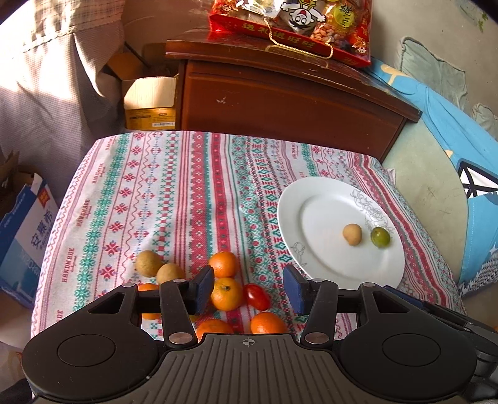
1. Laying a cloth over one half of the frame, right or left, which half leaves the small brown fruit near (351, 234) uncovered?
left
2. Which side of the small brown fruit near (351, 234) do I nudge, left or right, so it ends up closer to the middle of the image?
right
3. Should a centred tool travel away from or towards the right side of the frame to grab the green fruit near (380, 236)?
towards
